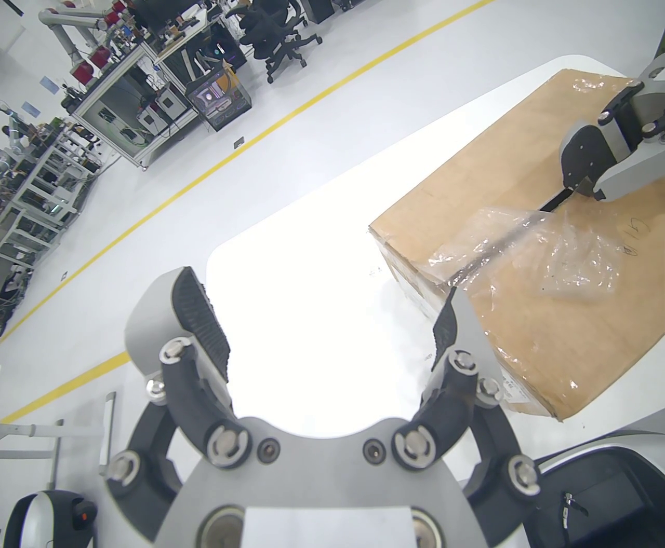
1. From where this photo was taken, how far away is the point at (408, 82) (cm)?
~161.5 cm
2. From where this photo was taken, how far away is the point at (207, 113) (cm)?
~242.9 cm
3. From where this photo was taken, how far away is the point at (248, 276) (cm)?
~57.6 cm
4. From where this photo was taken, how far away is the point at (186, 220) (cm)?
~203.5 cm
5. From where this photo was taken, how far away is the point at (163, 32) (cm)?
~229.2 cm
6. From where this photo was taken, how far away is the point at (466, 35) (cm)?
~159.7 cm
